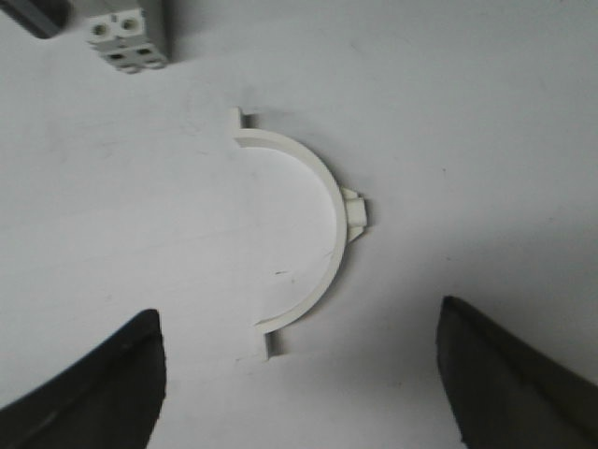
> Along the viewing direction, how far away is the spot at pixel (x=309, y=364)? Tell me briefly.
Approximately 10.8 inches.
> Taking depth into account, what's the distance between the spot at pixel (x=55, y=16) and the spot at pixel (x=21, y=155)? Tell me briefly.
It comes to 3.8 inches.
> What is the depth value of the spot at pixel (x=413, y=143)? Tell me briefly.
It's 11.3 inches away.
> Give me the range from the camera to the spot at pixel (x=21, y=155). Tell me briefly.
About 12.2 inches from the camera.
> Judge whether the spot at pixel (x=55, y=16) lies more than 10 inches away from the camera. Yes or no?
yes
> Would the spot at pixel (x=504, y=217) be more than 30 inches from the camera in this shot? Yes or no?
no
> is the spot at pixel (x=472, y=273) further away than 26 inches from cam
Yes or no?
no
